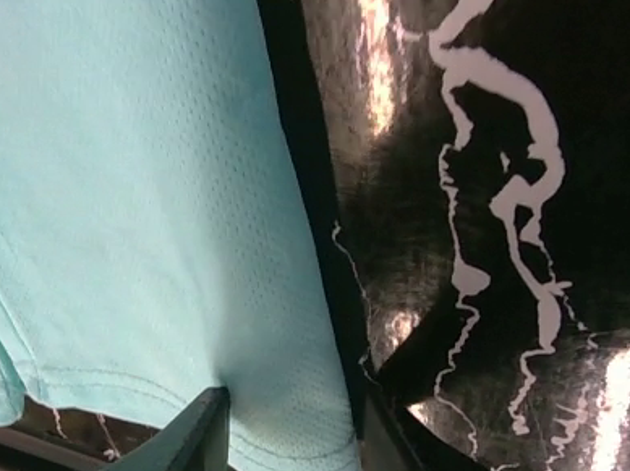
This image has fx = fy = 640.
Project the fingertip-to-teal cloth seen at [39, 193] vector onto the approach axis: how long is it?
4.0 cm

Give the horizontal offset in the image from the fingertips to the teal cloth.
6.1 cm to the left

